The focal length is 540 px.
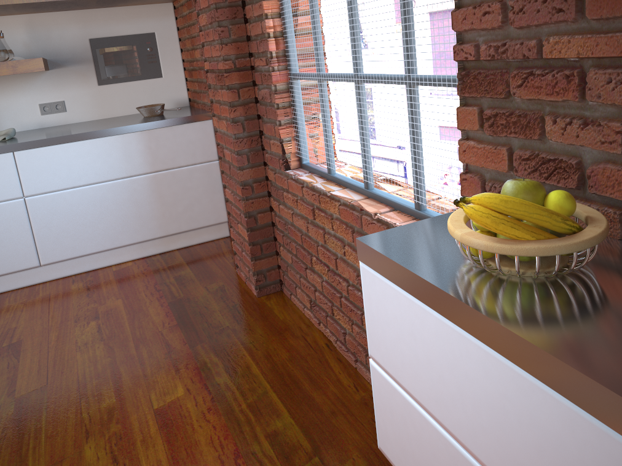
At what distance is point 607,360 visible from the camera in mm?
618

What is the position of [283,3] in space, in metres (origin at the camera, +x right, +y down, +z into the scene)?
(-0.12, -0.95, 2.16)

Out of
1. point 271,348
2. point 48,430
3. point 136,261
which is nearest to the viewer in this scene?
point 48,430

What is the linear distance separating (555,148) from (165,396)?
67.4 inches

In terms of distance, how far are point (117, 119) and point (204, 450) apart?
8.47 feet

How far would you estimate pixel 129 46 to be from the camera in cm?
379

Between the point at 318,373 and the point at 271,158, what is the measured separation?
98 centimetres

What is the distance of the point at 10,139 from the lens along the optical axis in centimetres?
329

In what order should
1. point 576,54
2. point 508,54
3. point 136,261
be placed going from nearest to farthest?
1. point 576,54
2. point 508,54
3. point 136,261

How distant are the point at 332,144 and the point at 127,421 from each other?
1.24 m

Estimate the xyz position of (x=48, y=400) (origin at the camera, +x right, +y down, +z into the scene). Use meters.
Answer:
(-1.02, 0.65, 2.21)

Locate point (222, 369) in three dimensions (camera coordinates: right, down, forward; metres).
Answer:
(-0.36, 0.55, 2.27)

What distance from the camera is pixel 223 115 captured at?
2.63 meters

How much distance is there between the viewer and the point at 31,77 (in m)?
3.60

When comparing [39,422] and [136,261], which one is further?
[136,261]

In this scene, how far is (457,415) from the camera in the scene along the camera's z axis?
2.87 ft

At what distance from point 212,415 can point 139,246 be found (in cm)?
179

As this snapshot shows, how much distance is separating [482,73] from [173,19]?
3315 millimetres

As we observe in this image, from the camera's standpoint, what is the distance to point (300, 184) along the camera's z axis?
227cm

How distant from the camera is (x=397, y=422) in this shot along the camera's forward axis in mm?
1088

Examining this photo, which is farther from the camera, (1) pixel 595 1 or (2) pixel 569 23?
(2) pixel 569 23

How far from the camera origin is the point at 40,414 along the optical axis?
2133 mm
